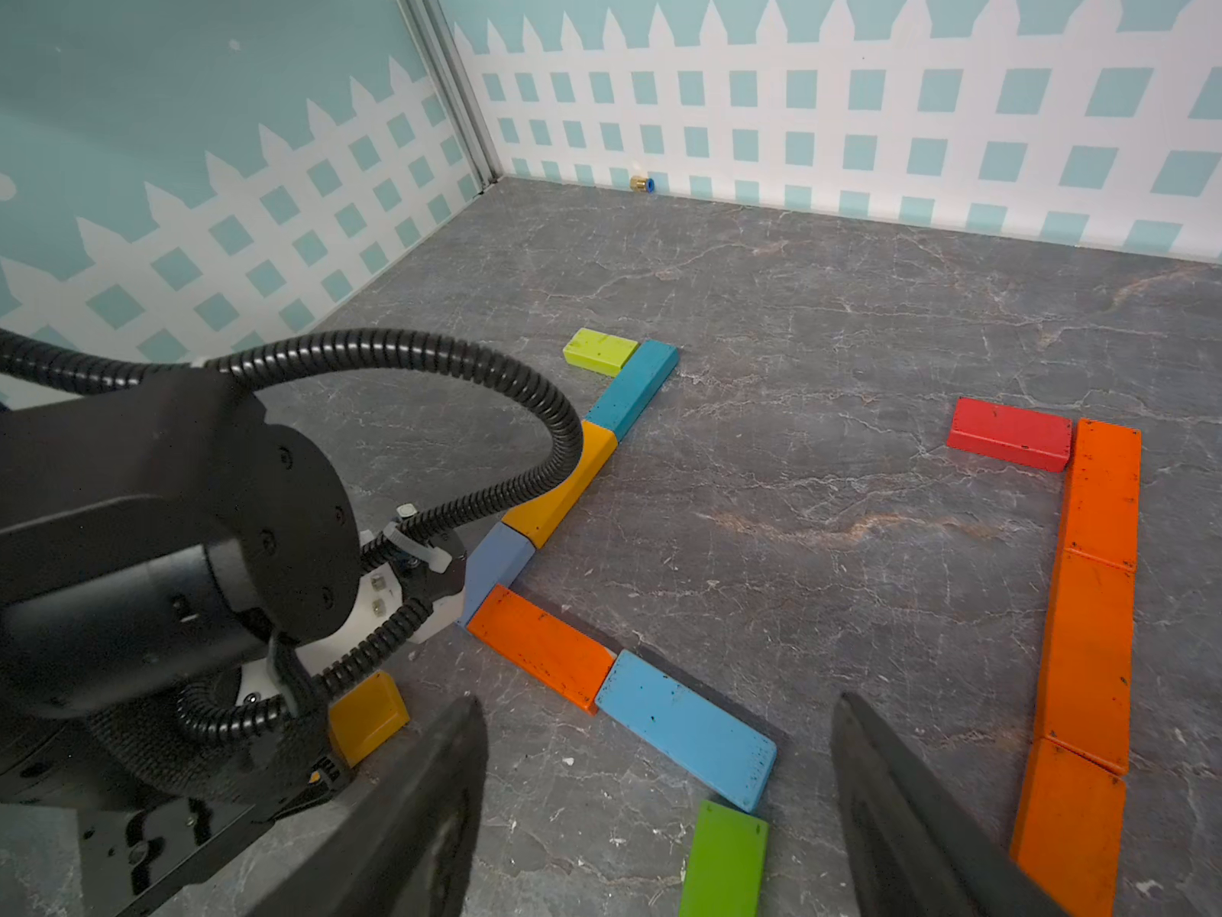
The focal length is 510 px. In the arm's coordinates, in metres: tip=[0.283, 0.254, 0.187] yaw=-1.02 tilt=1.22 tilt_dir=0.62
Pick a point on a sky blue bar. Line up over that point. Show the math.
Sky blue bar: pixel (684, 727)
Spot straight below the gripper: (735, 860)
Offset right in the image: about -0.019 m
Offset up in the image: about 0.047 m
Image right, in the arm's axes = (cos(yaw), sin(yaw)) = (cos(-1.02), sin(-1.02)) = (0.523, -0.852)
Image up, in the arm's axes = (-sin(yaw), cos(yaw)) = (0.852, 0.523)
Move = offset right * image right + offset up * image up = -0.019 * (0.523, -0.852) + 0.047 * (0.852, 0.523) = (0.030, 0.041) m
Goal = tip + move = (0.283, 0.254) + (0.030, 0.041) = (0.313, 0.295) m
Length of the move = sqrt(0.030^2 + 0.041^2) = 0.051 m
Already lined up (within 0.02 m)? 0.051 >= 0.02, so no
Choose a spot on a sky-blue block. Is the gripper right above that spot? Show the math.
Sky-blue block: pixel (644, 374)
Spot straight below the gripper: (735, 860)
Offset right in the image: about -0.043 m
Offset up in the image: about 0.279 m
Image right, in the arm's axes = (cos(yaw), sin(yaw)) = (cos(-1.02), sin(-1.02)) = (0.523, -0.852)
Image up, in the arm's axes = (-sin(yaw), cos(yaw)) = (0.852, 0.523)
Move = offset right * image right + offset up * image up = -0.043 * (0.523, -0.852) + 0.279 * (0.852, 0.523) = (0.215, 0.183) m
Goal = tip + move = (0.283, 0.254) + (0.215, 0.183) = (0.498, 0.437) m
Length of the move = sqrt(0.215^2 + 0.183^2) = 0.282 m
Lined up (within 0.02 m)? 0.282 >= 0.02, so no
